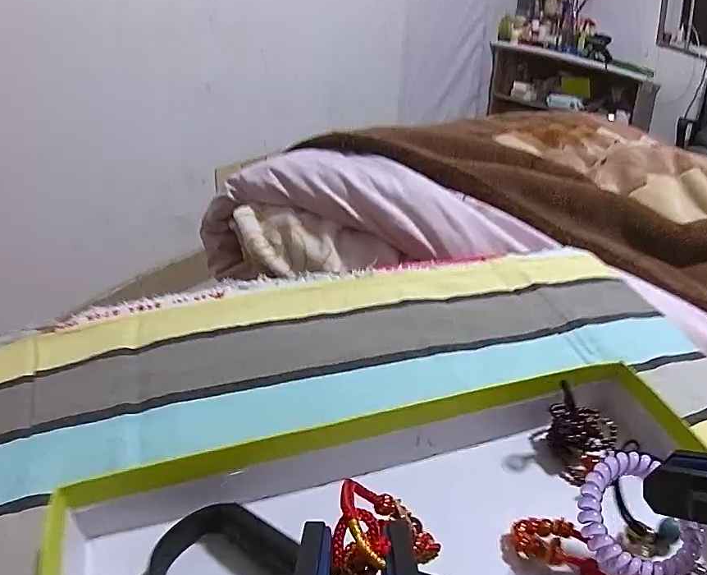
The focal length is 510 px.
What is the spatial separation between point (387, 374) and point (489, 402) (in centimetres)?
6.9

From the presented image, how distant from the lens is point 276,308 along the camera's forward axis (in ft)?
1.07

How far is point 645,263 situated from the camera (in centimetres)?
55.4

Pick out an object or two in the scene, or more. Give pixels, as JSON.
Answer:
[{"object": "black band", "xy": [202, 554]}, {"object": "gold bead", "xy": [362, 546]}]

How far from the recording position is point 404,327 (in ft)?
1.03

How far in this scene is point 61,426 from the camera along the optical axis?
231 millimetres

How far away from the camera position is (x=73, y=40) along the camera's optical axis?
2.967ft

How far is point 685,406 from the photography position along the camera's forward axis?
254 millimetres

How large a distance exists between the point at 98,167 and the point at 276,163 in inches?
26.90

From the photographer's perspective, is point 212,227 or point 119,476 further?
point 212,227

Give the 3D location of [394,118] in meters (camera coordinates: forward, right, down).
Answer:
(1.840, 0.151, -0.646)

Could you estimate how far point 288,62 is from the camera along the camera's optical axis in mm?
1387

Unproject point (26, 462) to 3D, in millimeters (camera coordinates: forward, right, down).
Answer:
(208, -169, 79)

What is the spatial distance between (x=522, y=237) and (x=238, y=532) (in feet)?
1.45

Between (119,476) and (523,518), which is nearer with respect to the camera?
(119,476)

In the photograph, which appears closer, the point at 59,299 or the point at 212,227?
the point at 212,227

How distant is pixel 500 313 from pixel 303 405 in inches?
6.19

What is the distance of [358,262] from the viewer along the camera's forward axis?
57.3cm
